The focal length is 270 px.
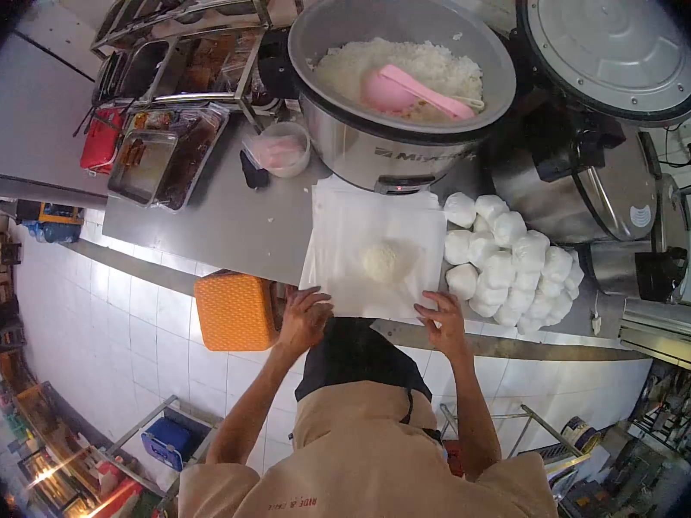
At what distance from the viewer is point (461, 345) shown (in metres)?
0.475

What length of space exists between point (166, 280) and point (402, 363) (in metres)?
1.392

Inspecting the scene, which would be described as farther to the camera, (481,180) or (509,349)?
(509,349)

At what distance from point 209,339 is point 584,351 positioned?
285.9cm

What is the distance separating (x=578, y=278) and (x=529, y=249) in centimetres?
31.5

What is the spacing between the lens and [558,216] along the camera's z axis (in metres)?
0.470

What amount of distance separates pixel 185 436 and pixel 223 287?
129.5 cm

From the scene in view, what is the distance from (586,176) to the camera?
0.919 feet

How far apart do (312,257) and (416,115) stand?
0.372m

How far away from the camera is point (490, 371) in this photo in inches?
55.45

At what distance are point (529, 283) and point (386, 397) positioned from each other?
38.3 cm

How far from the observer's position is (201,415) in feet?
4.524

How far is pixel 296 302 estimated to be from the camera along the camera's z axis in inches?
20.40

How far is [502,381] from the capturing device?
54.59 inches

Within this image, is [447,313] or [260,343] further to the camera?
[260,343]

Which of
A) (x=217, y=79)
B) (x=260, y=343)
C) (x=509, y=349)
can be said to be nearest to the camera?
(x=217, y=79)

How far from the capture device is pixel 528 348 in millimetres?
1400

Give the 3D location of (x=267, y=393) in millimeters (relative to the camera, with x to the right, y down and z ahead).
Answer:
(-139, 241, 417)

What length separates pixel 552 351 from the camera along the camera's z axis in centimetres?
143.0

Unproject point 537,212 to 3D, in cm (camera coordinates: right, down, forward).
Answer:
(43.6, -10.9, 48.2)

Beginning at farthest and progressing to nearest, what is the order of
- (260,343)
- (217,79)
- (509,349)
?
(509,349) > (260,343) > (217,79)

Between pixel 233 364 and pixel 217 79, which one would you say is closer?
pixel 217 79

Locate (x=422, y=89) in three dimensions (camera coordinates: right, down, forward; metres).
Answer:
(0.119, -0.262, 0.336)
